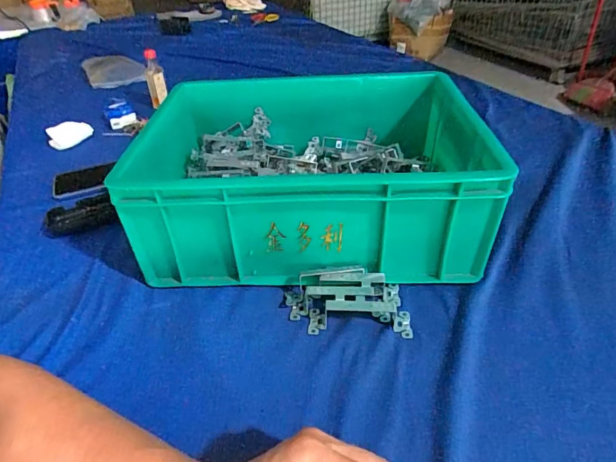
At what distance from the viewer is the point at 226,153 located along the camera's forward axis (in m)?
0.586

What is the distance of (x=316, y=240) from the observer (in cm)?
45.4

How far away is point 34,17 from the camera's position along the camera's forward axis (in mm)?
1595

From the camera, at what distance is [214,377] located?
1.339ft

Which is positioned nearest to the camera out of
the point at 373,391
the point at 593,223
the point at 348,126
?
the point at 373,391

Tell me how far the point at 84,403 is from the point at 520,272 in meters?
0.459

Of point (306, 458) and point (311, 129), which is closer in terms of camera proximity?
point (306, 458)

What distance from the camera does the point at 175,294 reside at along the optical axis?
1.584 ft

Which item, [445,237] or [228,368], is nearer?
[228,368]

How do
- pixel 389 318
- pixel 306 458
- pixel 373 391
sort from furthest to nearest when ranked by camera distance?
pixel 389 318 → pixel 373 391 → pixel 306 458

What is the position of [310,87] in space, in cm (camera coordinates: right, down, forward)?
(0.2, -21.4, 62.1)

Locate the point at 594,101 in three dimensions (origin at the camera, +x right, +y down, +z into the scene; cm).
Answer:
(159.4, -72.5, 237.0)

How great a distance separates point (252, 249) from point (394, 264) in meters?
0.164

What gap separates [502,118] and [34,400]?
0.827 metres

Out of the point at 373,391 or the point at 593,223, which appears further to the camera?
the point at 593,223

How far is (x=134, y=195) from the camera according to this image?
0.406m

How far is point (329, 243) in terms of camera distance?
45.7 centimetres

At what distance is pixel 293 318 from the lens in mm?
454

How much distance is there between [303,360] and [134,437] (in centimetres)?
16.8

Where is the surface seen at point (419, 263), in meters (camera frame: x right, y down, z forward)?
(0.127, 0.037, 0.483)

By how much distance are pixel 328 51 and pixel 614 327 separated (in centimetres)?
122.6

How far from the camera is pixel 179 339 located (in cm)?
44.0

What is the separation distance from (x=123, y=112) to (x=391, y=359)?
28.46 inches
